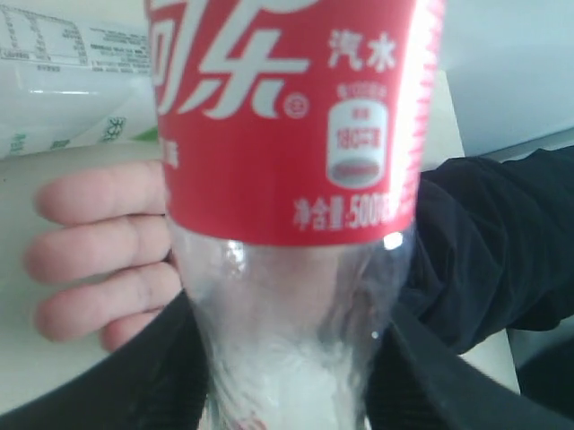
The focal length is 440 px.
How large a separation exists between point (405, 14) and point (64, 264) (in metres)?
0.112

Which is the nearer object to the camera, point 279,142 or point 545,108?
point 279,142

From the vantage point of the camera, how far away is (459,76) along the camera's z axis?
0.629m

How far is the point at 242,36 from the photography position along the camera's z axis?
0.061 meters

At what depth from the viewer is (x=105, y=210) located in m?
0.140

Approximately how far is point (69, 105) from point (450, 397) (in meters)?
0.156

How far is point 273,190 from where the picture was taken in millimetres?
65

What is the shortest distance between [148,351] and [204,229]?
0.026m

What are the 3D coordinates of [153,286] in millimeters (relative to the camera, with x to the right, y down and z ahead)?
(-48, 33, 161)

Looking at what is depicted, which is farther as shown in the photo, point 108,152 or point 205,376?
point 108,152

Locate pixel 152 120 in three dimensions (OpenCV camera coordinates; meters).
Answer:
(-0.059, -0.033, 0.197)

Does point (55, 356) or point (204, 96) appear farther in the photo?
point (55, 356)

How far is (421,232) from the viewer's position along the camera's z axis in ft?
0.923

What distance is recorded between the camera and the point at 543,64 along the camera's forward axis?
2.073ft

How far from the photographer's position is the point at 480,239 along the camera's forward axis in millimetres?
305

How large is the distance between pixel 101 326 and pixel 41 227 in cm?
6.4

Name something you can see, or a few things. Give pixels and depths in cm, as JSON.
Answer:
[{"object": "white bottle", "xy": [62, 81], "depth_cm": 15.9}, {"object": "black sleeve", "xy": [485, 250], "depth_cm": 30.5}]

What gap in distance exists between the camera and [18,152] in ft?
0.540
